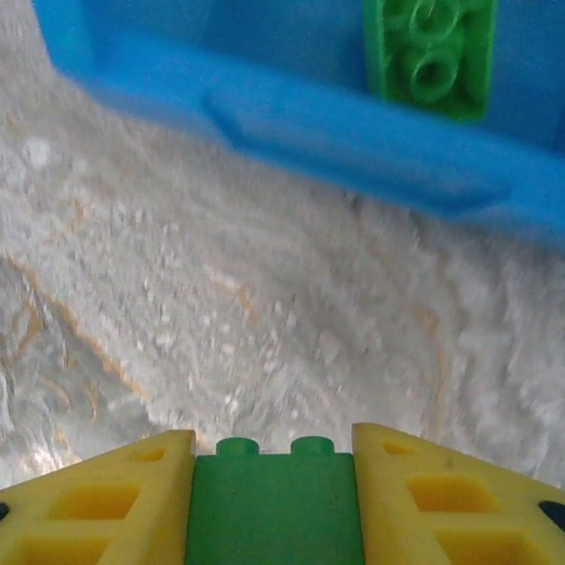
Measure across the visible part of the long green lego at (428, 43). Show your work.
Real size ≈ 3.5 cm
Endpoints: (365, 43), (494, 43)
Size in pixels = 494 - 365 = 129 px
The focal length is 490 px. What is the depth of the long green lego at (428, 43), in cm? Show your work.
Depth = focal length · real size / size in pixels = 490 · 3.5 / 129 = 13.3 cm
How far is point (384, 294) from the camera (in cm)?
16.6
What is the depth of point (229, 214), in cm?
17.1
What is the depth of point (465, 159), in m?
0.11
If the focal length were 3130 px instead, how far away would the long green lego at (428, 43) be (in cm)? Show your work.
Depth = focal length · real size / size in pixels = 3130 · 3.5 / 129 = 84.9 cm
